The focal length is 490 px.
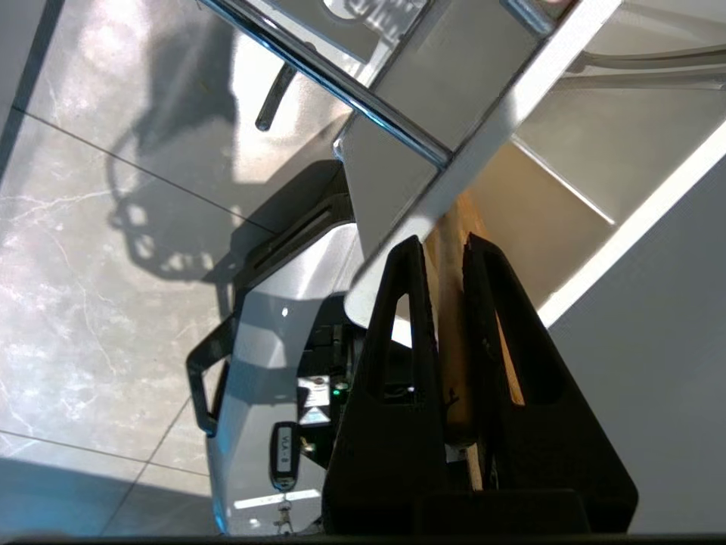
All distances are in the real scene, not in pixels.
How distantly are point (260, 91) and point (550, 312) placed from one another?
62.9cm

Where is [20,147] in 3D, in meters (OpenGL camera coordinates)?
(-0.466, 0.170, -0.707)

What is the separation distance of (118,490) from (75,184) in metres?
0.776

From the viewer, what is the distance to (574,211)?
0.626ft

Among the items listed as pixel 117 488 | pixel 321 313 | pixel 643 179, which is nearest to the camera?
pixel 643 179

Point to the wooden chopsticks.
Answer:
(451, 333)

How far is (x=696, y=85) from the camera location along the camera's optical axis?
0.164m

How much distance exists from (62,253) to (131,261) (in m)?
0.099

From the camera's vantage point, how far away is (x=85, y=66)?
2.166 ft

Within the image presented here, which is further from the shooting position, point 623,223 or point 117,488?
point 117,488

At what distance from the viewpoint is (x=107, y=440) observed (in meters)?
1.067

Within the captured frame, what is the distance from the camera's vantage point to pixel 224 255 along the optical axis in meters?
0.848

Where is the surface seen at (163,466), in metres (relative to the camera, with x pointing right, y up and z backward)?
(-0.452, -0.443, -1.148)

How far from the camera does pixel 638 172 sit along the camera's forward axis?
0.573 feet

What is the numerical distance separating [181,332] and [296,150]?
41.3 centimetres

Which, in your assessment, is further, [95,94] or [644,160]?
[95,94]

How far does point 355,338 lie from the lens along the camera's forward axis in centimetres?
71.7

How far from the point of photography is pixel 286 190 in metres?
0.797
